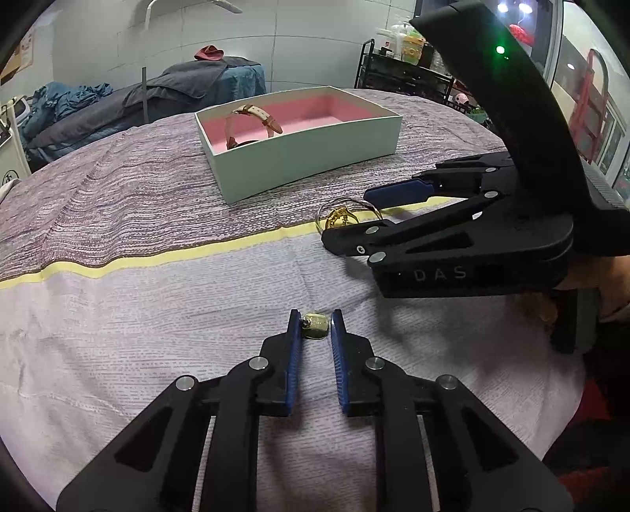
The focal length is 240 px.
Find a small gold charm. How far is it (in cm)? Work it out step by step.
Pixel: (314, 324)
Edge pixels: (314, 313), (314, 339)
Apparent size = 339 - 313 = 26 px
Actual size ≈ 1.3 cm
Depth = focal length × actual size / apparent size = 240 × 1.3 / 26 = 12.0 cm
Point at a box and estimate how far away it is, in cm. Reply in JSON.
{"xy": [331, 128], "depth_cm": 18.9}
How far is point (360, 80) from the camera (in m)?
0.91
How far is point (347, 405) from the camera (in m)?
0.07
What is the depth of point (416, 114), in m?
0.35
